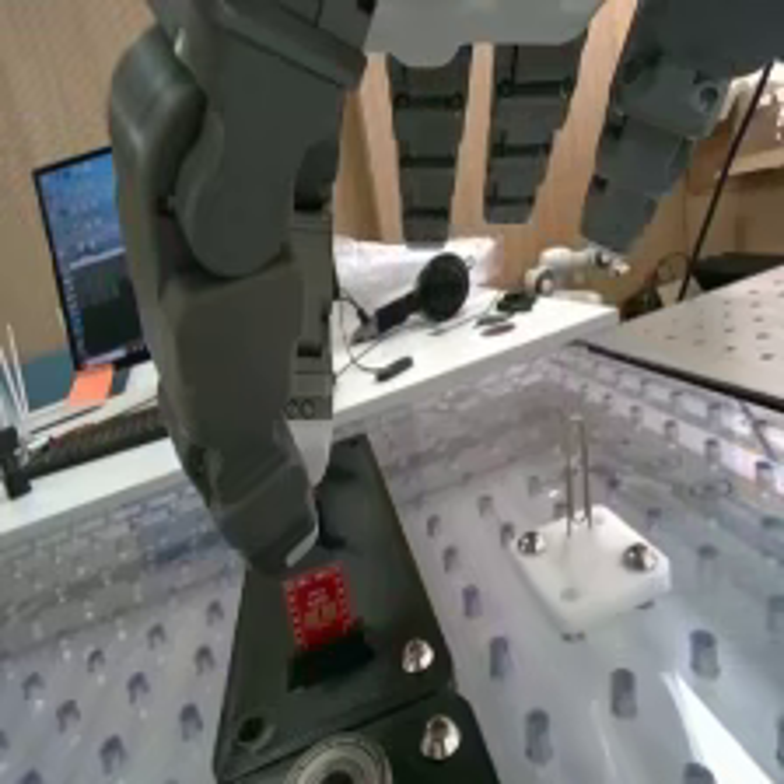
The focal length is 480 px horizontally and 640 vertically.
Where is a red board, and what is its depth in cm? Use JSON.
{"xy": [320, 610], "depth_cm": 14.9}
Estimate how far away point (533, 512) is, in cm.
20.4
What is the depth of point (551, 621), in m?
0.151
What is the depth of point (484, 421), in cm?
30.4
